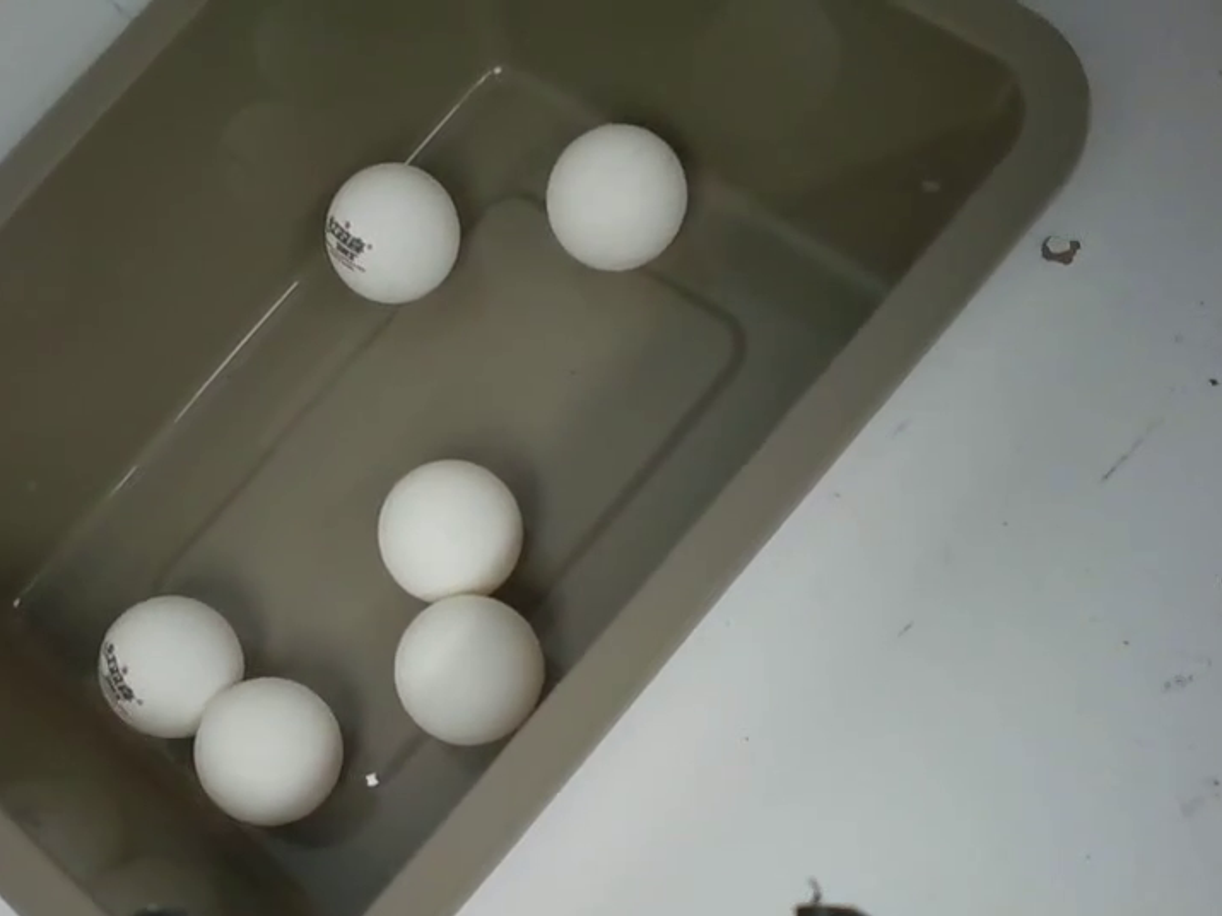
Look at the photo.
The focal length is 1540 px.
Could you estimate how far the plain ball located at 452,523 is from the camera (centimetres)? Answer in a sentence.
The camera sees the plain ball located at 452,523 at a depth of 42.1 centimeters.
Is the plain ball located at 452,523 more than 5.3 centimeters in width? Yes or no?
no
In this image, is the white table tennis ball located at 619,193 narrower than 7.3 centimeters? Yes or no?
yes
